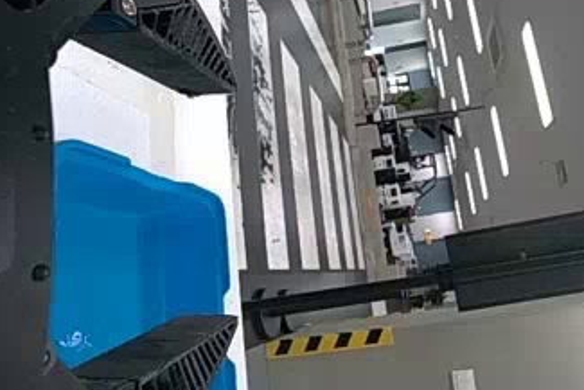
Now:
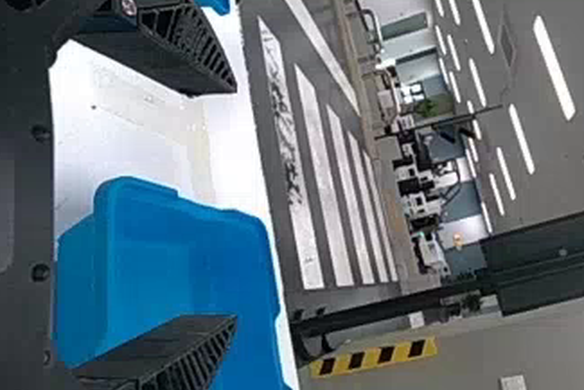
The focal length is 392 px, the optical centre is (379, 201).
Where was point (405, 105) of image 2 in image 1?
[389, 95]
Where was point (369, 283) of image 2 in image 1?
[335, 268]
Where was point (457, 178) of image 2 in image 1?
[433, 173]
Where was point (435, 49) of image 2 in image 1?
[425, 42]
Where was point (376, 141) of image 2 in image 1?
[357, 128]
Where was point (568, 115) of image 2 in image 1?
[545, 123]
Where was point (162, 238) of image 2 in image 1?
[112, 205]
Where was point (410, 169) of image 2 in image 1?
[388, 160]
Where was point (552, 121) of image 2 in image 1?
[530, 127]
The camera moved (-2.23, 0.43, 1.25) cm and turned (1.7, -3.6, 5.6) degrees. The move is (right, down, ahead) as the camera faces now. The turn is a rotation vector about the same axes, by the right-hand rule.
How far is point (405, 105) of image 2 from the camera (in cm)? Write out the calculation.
Same point in image 1: (389, 95)
Lens distortion: small
With the camera's turn undone = (389, 95) rotated by (-1.7, 3.6, -5.6) degrees = (404, 105)
Parallax in x = 404 - 405 = -1 px, too small to triangulate
Depth: about 743.4 cm
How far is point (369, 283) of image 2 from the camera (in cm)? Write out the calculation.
Same point in image 1: (335, 268)
Lens distortion: small
With the camera's turn undone = (335, 268) rotated by (-1.7, 3.6, -5.6) degrees = (367, 282)
Parallax in x = 367 - 369 = -2 px, too small to triangulate
Depth: about 452.8 cm
